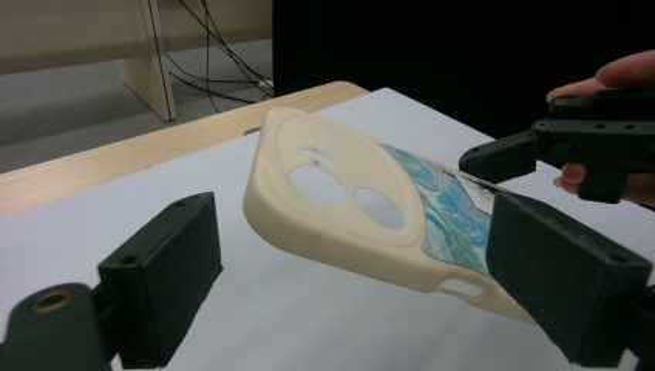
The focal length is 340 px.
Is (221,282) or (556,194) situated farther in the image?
(556,194)

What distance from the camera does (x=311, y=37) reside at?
1.31 m

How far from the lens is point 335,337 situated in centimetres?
23.0

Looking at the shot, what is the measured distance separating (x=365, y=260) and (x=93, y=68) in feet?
8.19

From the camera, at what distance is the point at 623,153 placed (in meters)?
0.15

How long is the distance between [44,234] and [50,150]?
1476 millimetres

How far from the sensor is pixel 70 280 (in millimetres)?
236

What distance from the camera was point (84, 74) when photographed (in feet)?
6.37

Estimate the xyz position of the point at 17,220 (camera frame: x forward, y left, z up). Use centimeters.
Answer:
(27.1, 25.1, -2.8)

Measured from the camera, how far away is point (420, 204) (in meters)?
0.12

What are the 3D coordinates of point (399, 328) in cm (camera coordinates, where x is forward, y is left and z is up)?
(24.1, -5.2, -10.3)

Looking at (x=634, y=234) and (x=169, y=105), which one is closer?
(x=634, y=234)

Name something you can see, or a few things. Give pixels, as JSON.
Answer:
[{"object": "phone case", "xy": [348, 192]}]

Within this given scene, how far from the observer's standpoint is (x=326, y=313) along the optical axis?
24.3 cm

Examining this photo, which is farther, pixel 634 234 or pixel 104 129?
pixel 104 129

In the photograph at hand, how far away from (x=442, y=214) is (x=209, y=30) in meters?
1.66

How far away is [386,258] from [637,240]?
0.39 metres

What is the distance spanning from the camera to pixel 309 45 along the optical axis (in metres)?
1.34
